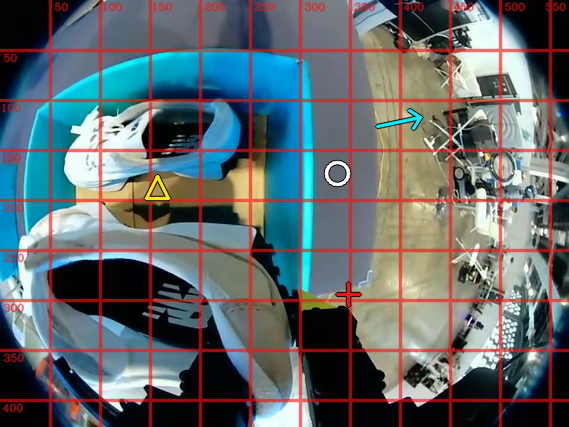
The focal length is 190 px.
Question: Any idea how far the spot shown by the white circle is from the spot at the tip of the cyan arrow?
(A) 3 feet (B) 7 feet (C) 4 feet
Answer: B

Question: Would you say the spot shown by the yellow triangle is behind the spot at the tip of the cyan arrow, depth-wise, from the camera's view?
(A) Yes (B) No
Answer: B

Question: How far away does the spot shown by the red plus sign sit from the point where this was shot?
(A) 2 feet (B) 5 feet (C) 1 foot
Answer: B

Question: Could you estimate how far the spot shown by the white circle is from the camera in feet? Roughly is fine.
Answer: 1 foot

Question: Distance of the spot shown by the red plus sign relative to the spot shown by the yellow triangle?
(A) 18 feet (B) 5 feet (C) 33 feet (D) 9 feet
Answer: B

